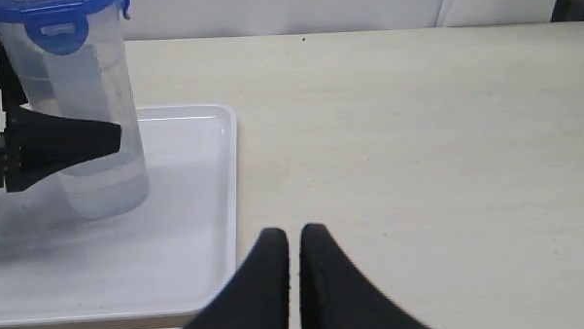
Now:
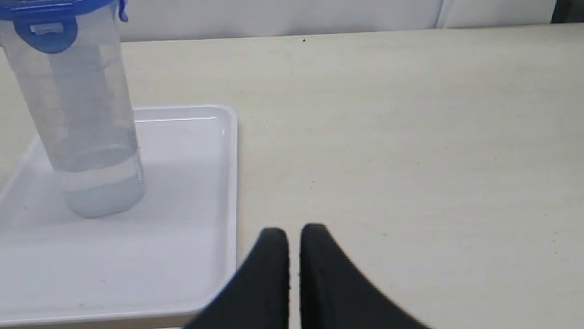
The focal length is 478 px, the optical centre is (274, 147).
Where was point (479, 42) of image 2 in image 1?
[479, 41]
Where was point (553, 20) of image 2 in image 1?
[553, 19]
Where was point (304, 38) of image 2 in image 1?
[304, 37]
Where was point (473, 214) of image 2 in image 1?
[473, 214]
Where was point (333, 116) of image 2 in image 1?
[333, 115]
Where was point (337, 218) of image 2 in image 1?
[337, 218]
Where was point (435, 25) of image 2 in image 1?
[435, 24]
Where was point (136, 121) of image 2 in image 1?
[138, 120]
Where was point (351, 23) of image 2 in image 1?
[350, 22]
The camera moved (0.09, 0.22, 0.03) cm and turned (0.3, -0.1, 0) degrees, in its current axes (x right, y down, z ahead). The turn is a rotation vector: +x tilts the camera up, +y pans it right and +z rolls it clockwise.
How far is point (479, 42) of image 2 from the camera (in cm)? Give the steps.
In image 1: (479, 41)
Lens distortion: small
Without the rotation = (479, 41) rotated by (-0.3, 0.1, 0) degrees = (480, 44)
Shift in y = 44 - 42 = 2 px, too small to triangulate
Depth by eye ~ 67.0 cm
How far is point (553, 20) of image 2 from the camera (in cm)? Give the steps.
In image 1: (553, 19)
Lens distortion: small
Without the rotation = (553, 19) rotated by (-0.3, 0.1, 0) degrees = (554, 22)
Shift in y = 22 - 20 = 2 px, too small to triangulate
Depth by eye ~ 72.4 cm
